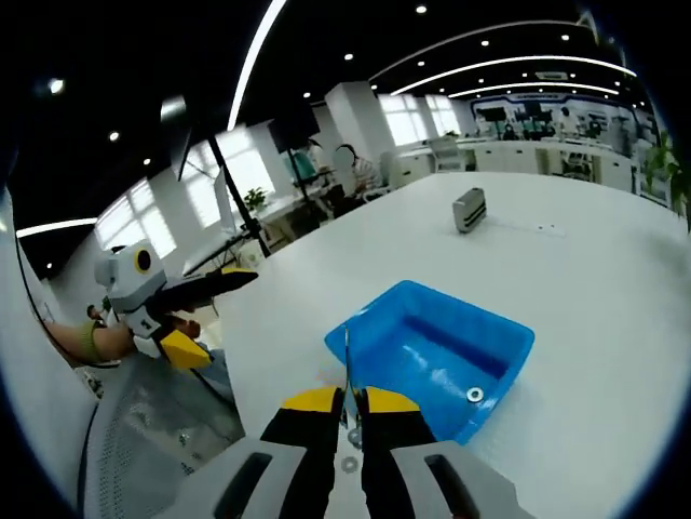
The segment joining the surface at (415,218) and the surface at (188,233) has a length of 13 ft.
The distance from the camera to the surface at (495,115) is 11 ft.
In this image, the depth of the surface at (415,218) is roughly 2 ft.
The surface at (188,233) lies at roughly 11 ft from the camera.
